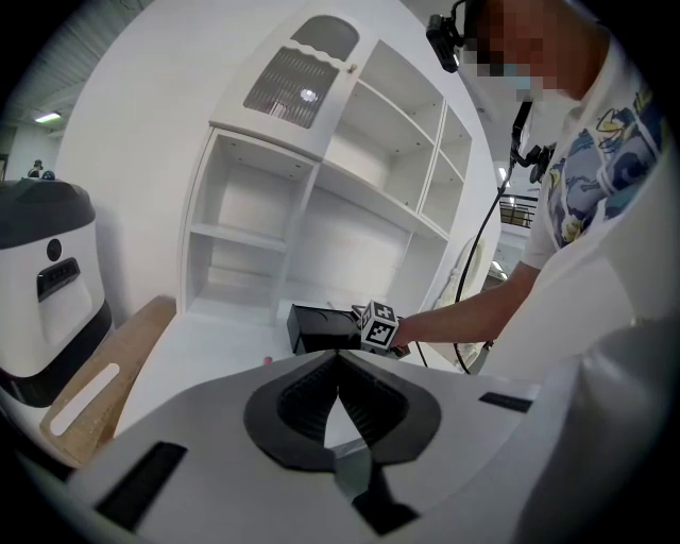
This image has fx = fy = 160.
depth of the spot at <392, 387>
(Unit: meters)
about 0.060 m
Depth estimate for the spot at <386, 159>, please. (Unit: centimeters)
about 67.0 cm
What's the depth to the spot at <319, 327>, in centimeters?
about 45.1 cm
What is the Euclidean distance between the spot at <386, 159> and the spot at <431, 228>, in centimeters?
about 40.5 cm
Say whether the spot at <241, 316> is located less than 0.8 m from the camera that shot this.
yes
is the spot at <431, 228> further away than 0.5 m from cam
yes
